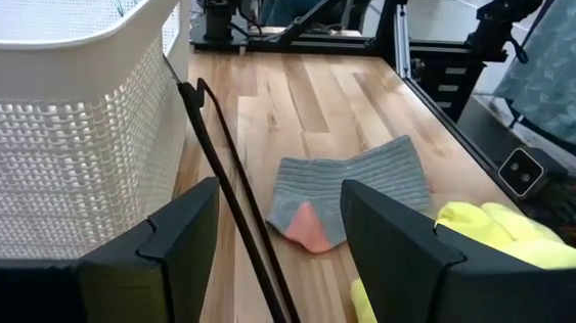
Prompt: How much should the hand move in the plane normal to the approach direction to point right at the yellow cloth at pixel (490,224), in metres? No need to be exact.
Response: 0.19 metres to the right, 0.10 metres down.

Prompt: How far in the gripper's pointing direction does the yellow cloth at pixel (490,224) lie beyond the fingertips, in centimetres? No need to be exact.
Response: 14 centimetres.

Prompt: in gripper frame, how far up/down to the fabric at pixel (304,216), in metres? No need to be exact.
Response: 0.13 metres down.

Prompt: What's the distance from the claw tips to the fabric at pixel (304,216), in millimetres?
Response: 239 millimetres.

